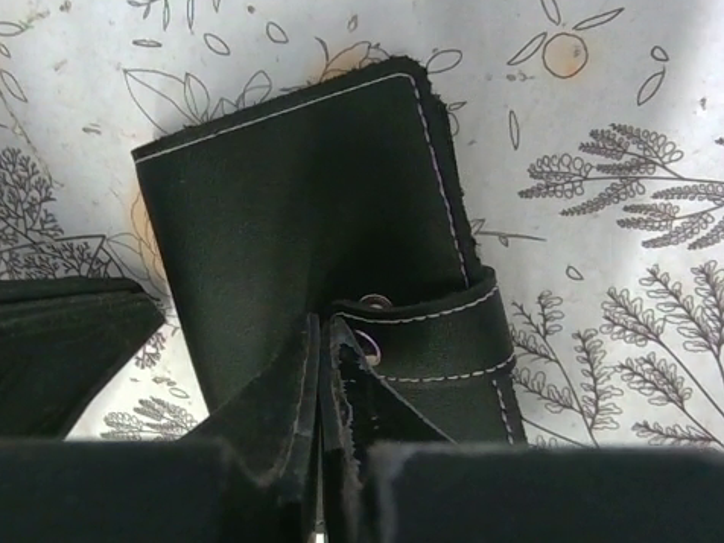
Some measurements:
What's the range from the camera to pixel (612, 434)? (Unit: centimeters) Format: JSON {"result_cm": 16.4}
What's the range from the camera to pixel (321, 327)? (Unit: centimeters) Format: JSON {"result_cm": 14.0}
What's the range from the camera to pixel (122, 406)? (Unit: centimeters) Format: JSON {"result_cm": 19.4}
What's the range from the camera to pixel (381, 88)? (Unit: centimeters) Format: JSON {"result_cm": 14.0}
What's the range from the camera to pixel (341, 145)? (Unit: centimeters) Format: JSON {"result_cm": 14.5}
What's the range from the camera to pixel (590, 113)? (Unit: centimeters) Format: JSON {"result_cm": 14.4}
